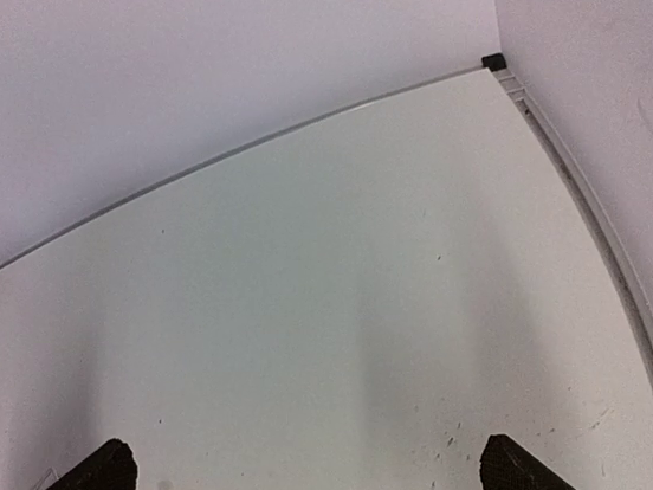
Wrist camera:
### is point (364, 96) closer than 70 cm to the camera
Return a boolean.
True

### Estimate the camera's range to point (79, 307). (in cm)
49.5 cm.

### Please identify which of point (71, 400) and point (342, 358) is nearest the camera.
Point (342, 358).

